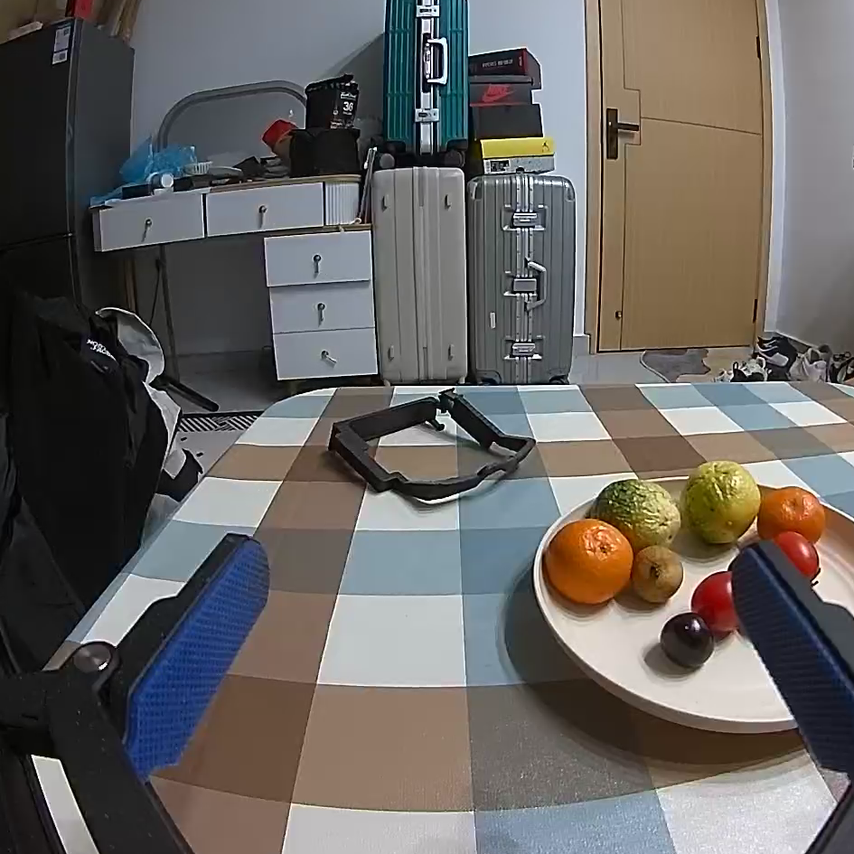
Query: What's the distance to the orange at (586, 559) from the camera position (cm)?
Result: About 24.5 cm
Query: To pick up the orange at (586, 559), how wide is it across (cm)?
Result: About 4.0 cm
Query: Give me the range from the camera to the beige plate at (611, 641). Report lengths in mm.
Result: About 232 mm
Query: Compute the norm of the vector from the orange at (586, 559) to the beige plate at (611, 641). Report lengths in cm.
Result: About 4.1 cm
